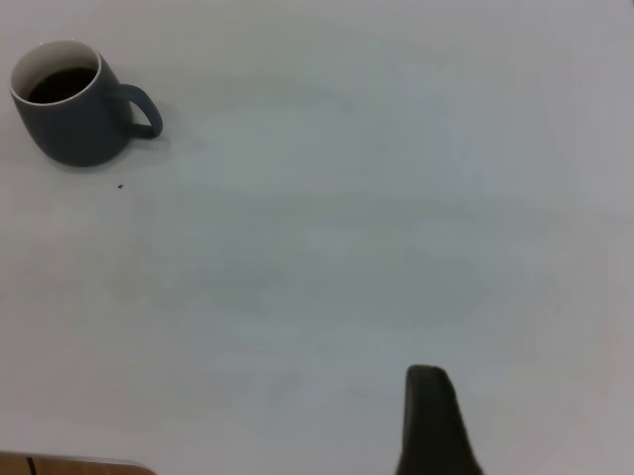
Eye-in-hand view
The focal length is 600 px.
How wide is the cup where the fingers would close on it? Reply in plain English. It's about 9.3 centimetres across.
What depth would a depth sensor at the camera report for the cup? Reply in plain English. 53.4 centimetres or so.
